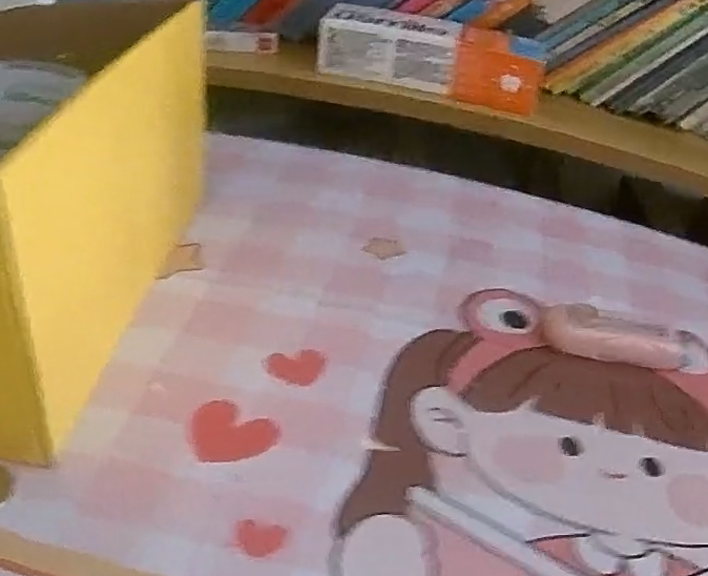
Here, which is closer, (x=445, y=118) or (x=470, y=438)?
(x=470, y=438)

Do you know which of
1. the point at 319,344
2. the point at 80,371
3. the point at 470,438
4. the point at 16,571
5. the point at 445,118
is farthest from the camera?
the point at 445,118

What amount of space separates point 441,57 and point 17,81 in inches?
10.39

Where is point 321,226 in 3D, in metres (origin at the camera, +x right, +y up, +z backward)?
(-0.017, 0.033, -0.427)

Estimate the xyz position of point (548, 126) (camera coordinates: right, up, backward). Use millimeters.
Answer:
(128, 108, -497)

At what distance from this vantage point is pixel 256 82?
521 mm

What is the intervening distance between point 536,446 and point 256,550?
0.124 m

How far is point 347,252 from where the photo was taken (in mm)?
408

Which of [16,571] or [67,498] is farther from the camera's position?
[67,498]

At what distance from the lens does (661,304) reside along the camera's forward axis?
41.2 centimetres

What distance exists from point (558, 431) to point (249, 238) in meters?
0.187

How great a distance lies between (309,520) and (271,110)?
0.396 metres

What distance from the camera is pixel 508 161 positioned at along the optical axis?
0.666 metres

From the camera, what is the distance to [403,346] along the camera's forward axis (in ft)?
1.145

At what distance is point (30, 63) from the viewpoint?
1.176ft

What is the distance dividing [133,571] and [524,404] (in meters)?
0.177

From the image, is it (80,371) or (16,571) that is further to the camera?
(80,371)

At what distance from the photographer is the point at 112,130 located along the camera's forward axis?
28.4 centimetres

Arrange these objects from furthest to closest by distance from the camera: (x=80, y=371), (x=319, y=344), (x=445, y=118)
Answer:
(x=445, y=118) > (x=319, y=344) > (x=80, y=371)

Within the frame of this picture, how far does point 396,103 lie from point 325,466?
0.968 feet

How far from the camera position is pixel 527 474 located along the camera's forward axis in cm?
29.3

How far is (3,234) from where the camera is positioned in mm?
211

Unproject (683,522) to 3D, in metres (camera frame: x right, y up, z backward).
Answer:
(0.134, -0.085, -0.284)
